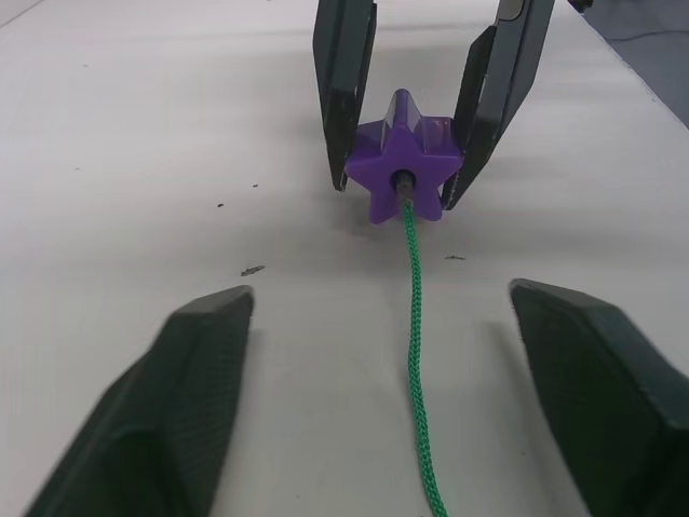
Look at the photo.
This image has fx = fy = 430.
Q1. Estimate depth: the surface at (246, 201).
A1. Depth: 15.5 cm.

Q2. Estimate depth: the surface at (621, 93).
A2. Depth: 19.7 cm.

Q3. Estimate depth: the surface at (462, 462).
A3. Depth: 9.0 cm.

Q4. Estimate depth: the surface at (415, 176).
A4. Depth: 11.9 cm.

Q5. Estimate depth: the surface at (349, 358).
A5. Depth: 10.8 cm.

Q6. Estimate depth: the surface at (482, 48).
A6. Depth: 11.3 cm.

